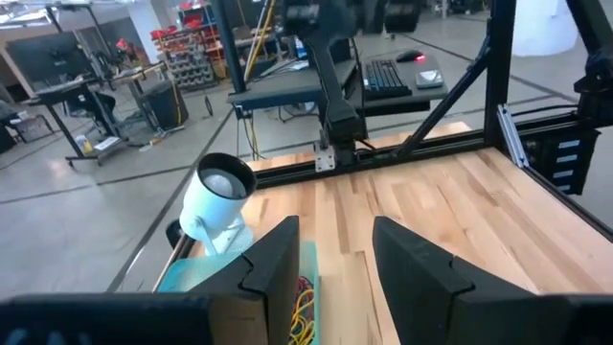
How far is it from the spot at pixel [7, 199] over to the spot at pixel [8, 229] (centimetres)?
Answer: About 85.0 cm
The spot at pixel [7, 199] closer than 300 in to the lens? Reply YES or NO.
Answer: YES
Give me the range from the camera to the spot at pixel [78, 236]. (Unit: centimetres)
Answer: About 243.6 cm
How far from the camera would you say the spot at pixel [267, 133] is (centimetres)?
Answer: About 341.2 cm
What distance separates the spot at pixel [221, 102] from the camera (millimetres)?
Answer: About 4897 mm
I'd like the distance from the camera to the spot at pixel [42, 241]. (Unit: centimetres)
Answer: About 248.5 cm
